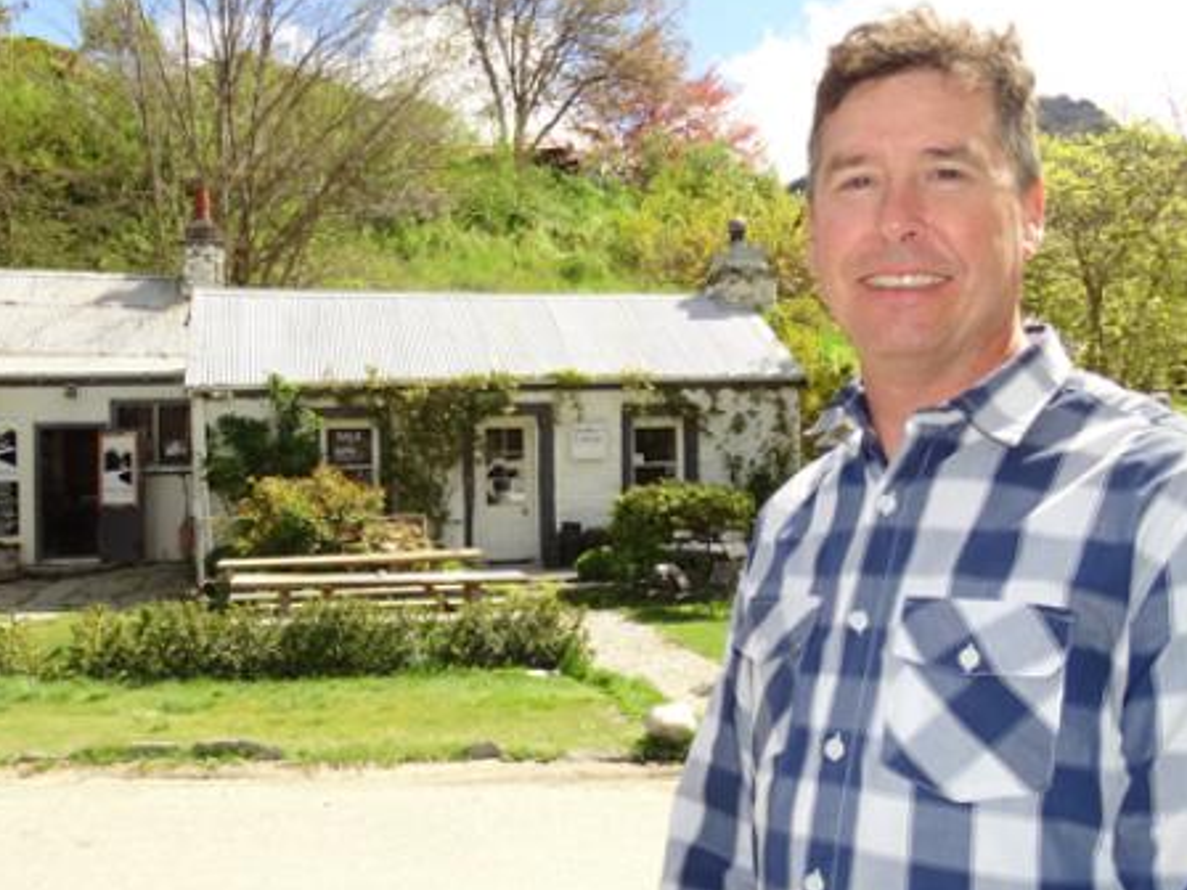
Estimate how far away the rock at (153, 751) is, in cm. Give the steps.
Edges: (129, 750), (177, 749)
Actual size ≈ 30.3 cm
Size in the image = √((177 - 129)² + (750 - 749)²) = 48 px
Focal length ≈ 1280 px
Depth = focal length · actual size / size in the image = 1280 · 30.3 / 48 = 808.0 cm
